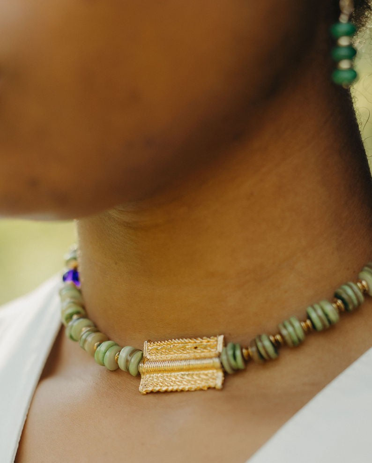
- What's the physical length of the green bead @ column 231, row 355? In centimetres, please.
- 1.0 cm.
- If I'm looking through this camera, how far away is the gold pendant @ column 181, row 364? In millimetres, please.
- 363 mm.
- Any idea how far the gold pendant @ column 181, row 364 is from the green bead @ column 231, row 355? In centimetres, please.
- 2.2 cm.
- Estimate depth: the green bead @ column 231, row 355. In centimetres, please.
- 35.5 cm.
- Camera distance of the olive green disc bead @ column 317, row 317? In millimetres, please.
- 351 mm.
